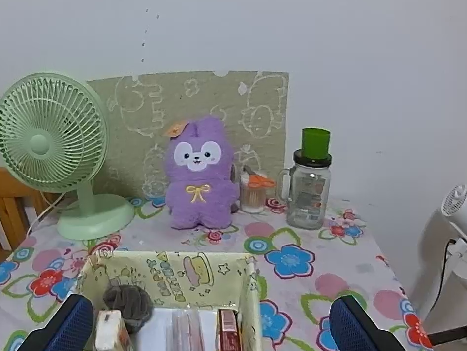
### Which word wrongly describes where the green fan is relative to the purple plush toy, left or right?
Right.

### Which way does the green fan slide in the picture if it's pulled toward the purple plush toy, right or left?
Right.

